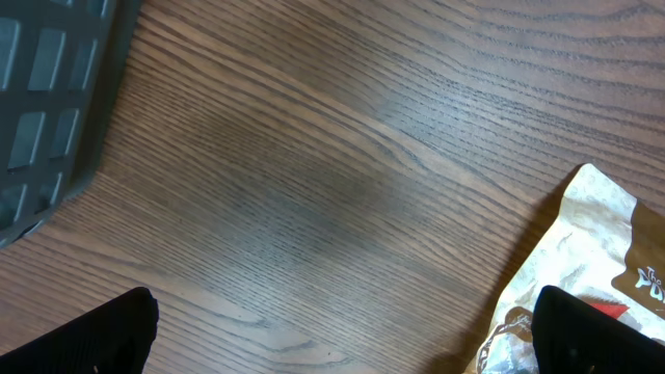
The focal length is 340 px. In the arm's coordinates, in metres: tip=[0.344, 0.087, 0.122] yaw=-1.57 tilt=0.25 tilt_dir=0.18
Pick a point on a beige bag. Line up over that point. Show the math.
Beige bag: at (596, 258)
Going straight down, the gripper lands at: (342, 199)
Error right in the picture ≈ 0.146 m
Error up in the picture ≈ -0.024 m
Picture right, in the arm's axes = (cos(yaw), sin(yaw)) = (cos(-1.57), sin(-1.57)) = (0.001, -1.000)
Picture up, in the arm's axes = (-sin(yaw), cos(yaw)) = (1.000, 0.001)
Move = error right * picture right + error up * picture up = 0.146 * (0.001, -1.000) + (-0.024) * (1.000, 0.001) = (-0.024, -0.146) m
Target = tip + move = (0.344, 0.087) + (-0.024, -0.146) = (0.320, -0.059) m
Length of the move = sqrt((-0.024)^2 + (-0.146)^2) = 0.148 m
Lined up already (within 0.02 m)? 0.148 >= 0.02, so no
